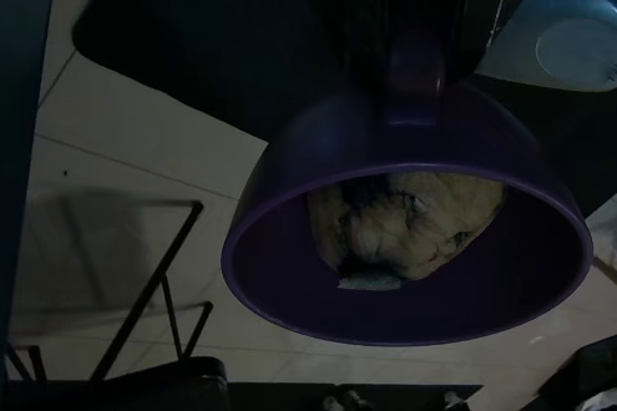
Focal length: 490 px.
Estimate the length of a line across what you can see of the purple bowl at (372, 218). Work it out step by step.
Actual span ≈ 7.0 cm
Opposite edges: (232, 227), (576, 207)
Span in pixels = √((576 − 232)² + (227 − 207)²) = 345 px
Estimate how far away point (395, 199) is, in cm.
12.2
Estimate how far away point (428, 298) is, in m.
0.157
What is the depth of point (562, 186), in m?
0.106
